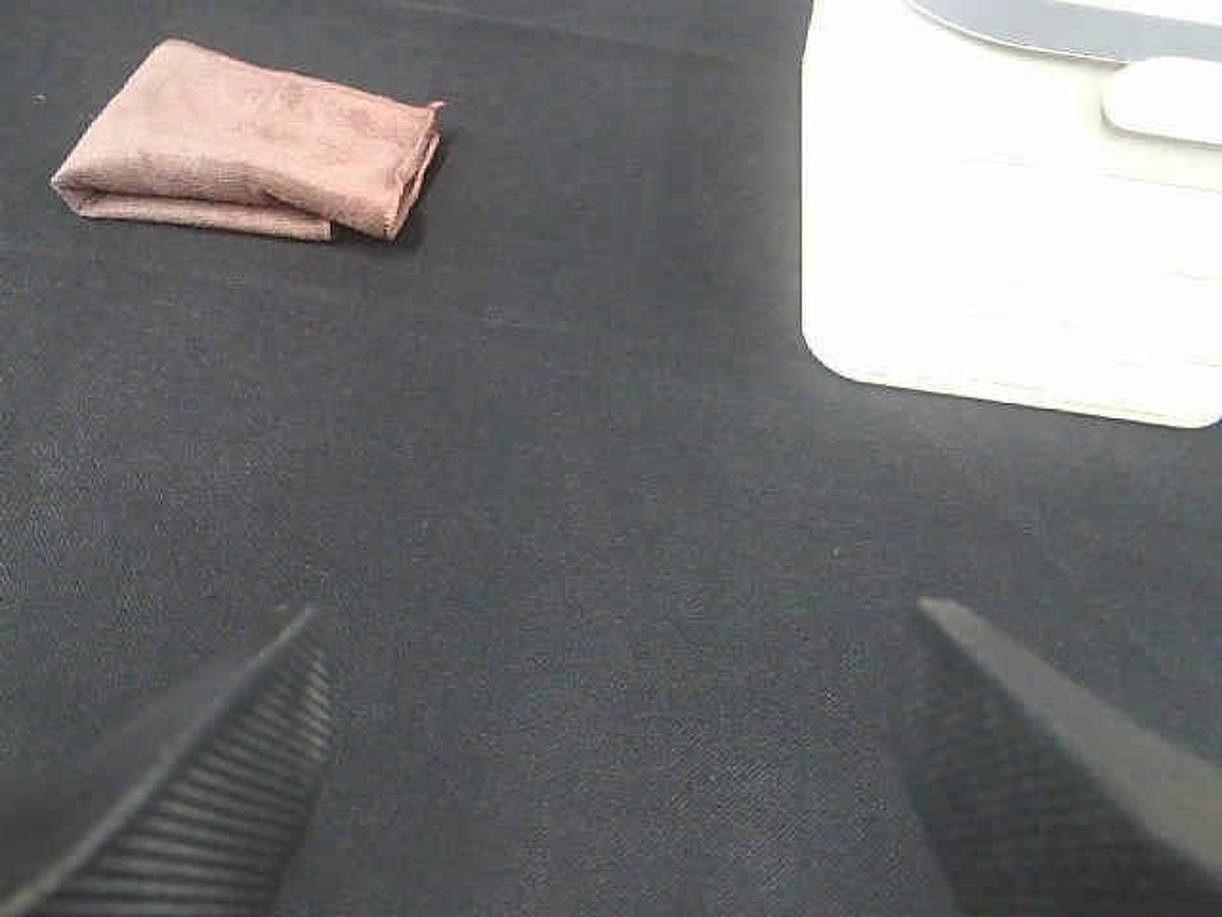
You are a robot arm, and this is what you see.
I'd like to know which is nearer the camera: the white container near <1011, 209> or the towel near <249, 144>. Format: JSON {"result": "white container"}
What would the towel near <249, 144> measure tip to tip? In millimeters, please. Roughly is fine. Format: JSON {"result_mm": 152}
